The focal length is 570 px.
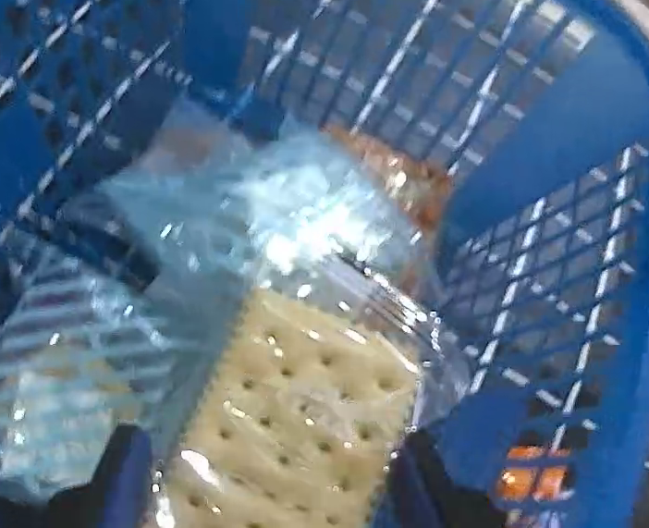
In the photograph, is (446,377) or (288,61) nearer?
(446,377)

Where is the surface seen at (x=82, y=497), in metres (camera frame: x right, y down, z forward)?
(-0.041, 0.040, 0.084)

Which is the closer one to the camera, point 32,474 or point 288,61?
point 32,474

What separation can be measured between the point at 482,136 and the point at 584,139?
0.050 meters

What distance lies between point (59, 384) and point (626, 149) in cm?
17.9

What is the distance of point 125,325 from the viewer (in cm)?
15.4

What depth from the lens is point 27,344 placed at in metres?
0.143

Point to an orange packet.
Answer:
(397, 174)

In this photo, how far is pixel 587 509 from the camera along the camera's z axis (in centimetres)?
9.3

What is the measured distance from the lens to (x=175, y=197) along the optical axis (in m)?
0.171

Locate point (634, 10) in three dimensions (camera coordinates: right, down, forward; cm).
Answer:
(78.6, -63.5, 116.4)

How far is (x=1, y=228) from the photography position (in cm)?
15.7

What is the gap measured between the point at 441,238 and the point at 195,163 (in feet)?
0.355

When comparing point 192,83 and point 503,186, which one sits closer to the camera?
point 503,186

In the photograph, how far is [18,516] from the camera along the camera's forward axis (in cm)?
16.4

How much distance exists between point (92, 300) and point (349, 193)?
0.088m

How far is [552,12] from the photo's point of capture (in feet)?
0.542

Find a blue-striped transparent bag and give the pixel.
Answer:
[74,368]

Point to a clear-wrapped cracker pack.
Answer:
[268,479]

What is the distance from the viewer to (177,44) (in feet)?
0.699
